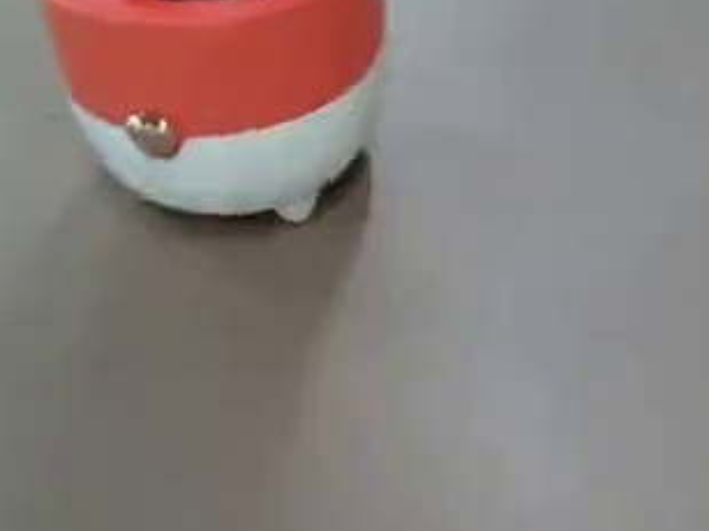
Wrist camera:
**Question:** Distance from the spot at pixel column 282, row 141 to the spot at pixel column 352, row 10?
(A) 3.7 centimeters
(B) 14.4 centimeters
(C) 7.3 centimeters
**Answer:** (C)

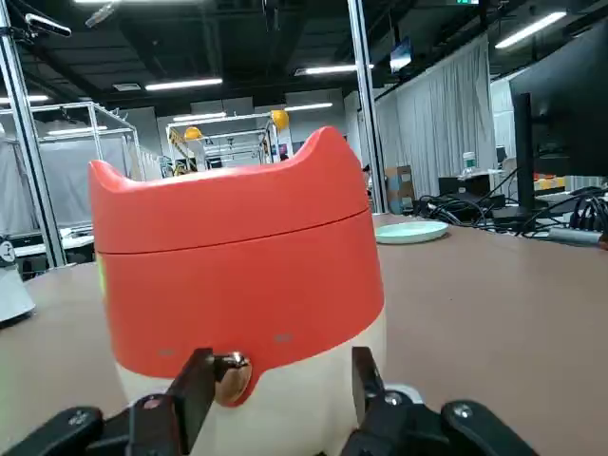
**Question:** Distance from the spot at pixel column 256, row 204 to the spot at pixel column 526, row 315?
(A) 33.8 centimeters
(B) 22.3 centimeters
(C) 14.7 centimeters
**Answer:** (A)

